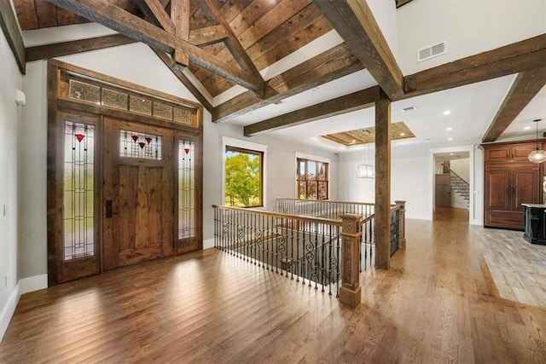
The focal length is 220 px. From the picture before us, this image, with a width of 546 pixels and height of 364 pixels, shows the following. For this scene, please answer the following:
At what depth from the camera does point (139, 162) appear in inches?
148

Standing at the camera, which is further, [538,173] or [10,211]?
[538,173]

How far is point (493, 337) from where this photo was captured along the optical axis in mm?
1979

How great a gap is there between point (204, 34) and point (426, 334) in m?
4.22

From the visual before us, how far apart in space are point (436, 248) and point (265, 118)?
15.2 feet

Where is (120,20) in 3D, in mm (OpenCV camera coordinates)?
(-1531, -1621, 2207)

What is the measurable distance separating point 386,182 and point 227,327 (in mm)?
2963

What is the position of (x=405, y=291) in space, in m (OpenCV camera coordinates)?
(1.69, 1.40, 2.80)

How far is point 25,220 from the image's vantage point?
2746mm

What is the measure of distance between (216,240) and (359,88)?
412 centimetres

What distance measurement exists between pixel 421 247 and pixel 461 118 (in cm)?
300

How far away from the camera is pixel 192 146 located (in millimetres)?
4504

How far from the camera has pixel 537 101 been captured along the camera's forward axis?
150 inches

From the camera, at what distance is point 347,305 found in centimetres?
248

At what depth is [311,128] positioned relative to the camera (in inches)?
235

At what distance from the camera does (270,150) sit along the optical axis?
21.9 feet

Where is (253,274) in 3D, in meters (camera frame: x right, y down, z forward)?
(-0.30, 1.43, 3.38)

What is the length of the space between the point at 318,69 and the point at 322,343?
3046 millimetres

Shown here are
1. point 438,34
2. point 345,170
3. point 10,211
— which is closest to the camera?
point 10,211

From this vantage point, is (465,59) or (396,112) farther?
(396,112)

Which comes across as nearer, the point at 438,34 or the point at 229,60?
the point at 438,34

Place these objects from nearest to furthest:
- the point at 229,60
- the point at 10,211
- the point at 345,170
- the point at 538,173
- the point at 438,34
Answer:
1. the point at 10,211
2. the point at 438,34
3. the point at 229,60
4. the point at 538,173
5. the point at 345,170

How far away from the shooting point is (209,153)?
4.82 meters
